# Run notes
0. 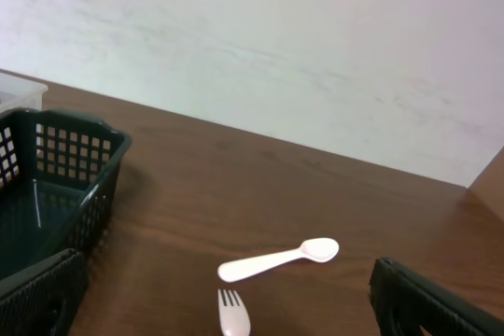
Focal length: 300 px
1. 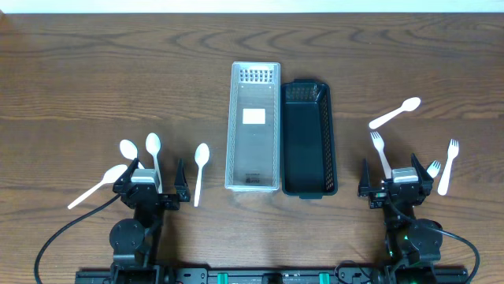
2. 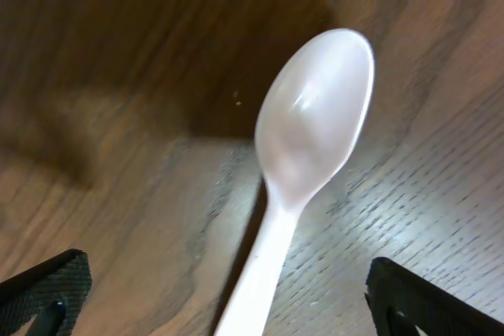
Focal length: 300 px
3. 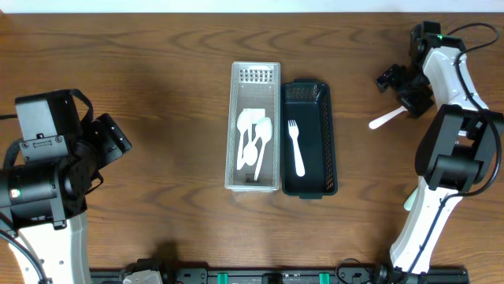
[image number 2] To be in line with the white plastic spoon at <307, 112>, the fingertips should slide three centimetres right.
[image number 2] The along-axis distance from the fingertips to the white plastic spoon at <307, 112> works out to three centimetres.
